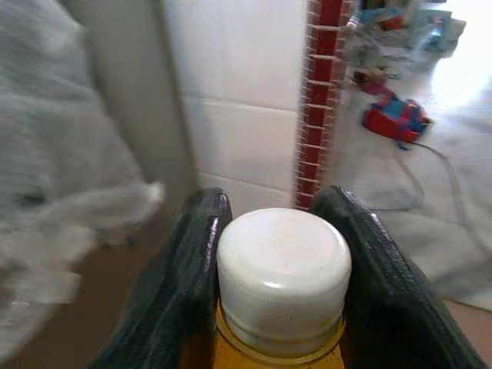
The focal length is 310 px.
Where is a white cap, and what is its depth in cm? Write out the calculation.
Position in the image: (284, 269)
Opposite edges: (219, 282), (348, 282)
Size in pixels = 348 − 219 = 129 px
Actual size ≈ 2.6 cm
Depth = focal length × actual size ÷ size in pixels = 310 × 2.6 ÷ 129 = 6.2 cm
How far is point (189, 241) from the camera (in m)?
0.07
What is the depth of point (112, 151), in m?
0.42
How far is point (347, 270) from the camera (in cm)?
6.3
